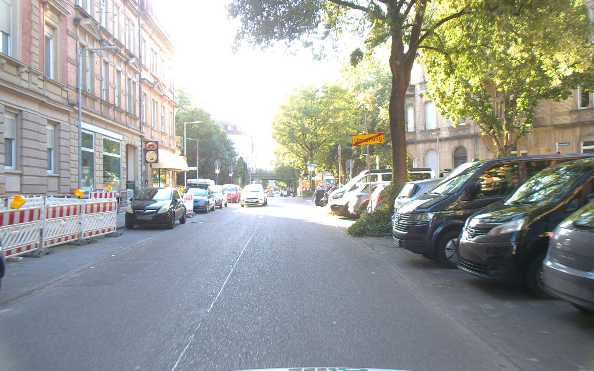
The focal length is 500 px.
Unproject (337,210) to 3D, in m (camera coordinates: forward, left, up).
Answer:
(22.03, -1.58, -1.16)

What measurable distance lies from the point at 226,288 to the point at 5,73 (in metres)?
13.6

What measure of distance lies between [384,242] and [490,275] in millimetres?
6235

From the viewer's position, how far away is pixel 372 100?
6352 centimetres

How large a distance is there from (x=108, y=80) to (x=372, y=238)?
752 inches

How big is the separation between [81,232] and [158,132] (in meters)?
24.2

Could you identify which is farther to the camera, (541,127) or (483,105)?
(541,127)

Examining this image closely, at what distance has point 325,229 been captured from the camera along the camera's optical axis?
16964mm

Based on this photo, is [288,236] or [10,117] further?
[10,117]

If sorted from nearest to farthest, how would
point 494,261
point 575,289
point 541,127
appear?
point 575,289 → point 494,261 → point 541,127

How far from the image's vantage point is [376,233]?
46.4 feet

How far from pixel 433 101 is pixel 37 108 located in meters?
23.8

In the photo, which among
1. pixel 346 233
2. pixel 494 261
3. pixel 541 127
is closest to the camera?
pixel 494 261

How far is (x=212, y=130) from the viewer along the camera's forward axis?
7188cm

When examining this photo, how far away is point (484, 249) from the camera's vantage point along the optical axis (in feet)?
22.8

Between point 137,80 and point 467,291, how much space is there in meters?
29.2

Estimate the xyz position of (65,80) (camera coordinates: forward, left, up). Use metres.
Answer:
(21.51, 10.17, 4.19)

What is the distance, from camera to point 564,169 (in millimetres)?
7410

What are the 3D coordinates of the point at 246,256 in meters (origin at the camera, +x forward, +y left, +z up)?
(10.72, 1.18, -1.51)

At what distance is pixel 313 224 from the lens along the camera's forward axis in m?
19.0

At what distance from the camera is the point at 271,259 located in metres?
10.3

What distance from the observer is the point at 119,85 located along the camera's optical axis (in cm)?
2884

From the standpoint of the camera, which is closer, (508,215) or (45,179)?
(508,215)
